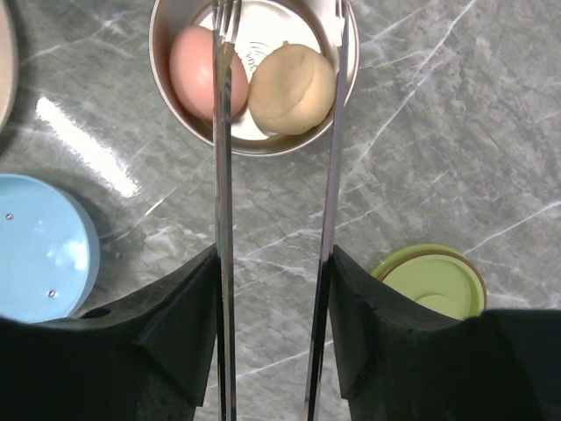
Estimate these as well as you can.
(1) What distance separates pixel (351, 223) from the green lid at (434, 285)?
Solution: 91mm
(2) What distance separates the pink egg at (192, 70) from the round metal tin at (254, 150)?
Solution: 64mm
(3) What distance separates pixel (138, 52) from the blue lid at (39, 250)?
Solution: 159mm
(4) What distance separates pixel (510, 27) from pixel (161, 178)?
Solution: 294mm
